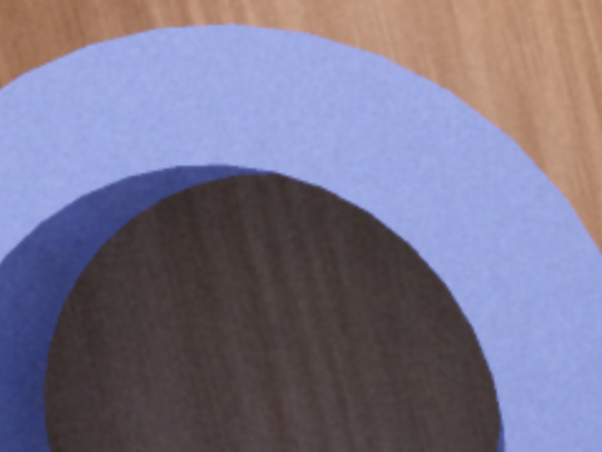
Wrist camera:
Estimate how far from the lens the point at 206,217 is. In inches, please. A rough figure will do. 9 in.
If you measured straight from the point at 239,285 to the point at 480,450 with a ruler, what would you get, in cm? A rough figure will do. 5 cm.
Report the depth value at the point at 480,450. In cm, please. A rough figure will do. 22 cm.
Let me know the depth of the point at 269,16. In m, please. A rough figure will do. 0.23 m.
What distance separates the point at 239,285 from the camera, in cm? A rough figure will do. 23 cm.
